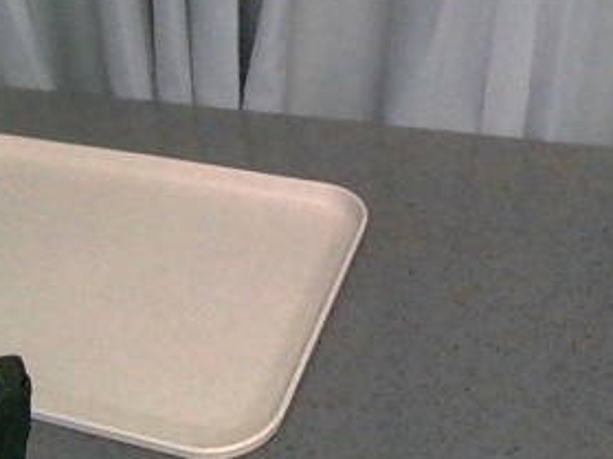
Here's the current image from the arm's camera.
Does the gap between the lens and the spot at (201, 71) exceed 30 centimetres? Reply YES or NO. YES
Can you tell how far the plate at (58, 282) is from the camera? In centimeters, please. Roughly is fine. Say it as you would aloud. fifty-one centimetres
